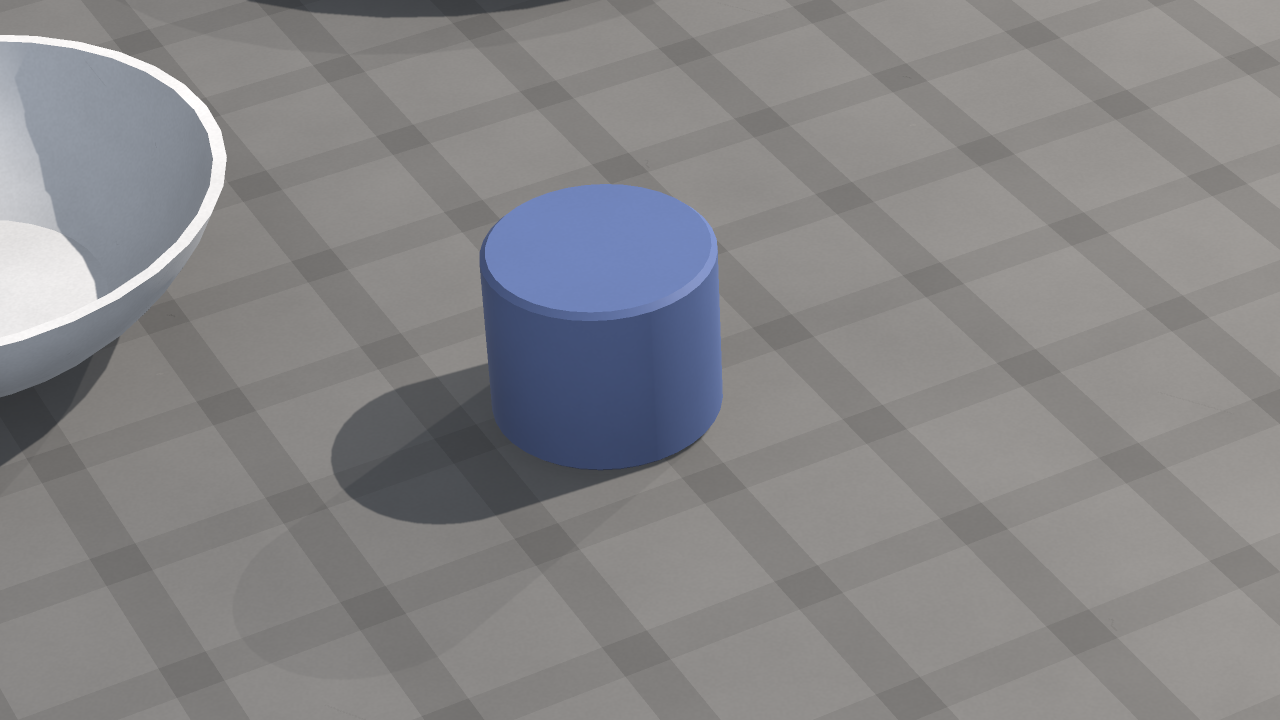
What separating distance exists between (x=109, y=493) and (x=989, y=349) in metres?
0.190

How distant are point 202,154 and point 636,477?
0.128 meters

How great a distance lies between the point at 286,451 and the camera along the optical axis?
0.690 meters

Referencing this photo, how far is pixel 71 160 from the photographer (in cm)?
75.9

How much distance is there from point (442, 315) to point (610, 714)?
13.7cm

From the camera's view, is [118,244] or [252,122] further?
[252,122]

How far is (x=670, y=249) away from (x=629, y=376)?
2.8 centimetres

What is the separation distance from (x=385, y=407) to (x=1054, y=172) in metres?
0.171

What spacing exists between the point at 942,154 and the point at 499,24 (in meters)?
0.126

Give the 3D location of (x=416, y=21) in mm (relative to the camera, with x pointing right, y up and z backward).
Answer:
(-57, 86, -832)

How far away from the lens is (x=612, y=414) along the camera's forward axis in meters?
0.671

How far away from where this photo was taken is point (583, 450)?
67.7cm

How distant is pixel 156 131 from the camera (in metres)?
0.746

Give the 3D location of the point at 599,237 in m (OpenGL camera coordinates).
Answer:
(-0.008, 0.025, -0.678)

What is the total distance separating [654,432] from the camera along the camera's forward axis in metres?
0.676

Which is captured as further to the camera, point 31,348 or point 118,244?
point 118,244

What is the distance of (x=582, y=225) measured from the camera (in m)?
0.682

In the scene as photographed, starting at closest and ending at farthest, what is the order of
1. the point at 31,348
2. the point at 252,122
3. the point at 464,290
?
the point at 31,348, the point at 464,290, the point at 252,122

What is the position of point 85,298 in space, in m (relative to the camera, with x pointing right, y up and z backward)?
(-0.123, 0.014, -0.732)

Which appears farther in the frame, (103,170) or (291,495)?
(103,170)

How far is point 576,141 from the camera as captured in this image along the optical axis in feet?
2.569

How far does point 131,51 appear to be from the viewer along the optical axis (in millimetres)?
826

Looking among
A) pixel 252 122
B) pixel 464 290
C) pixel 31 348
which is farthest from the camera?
pixel 252 122
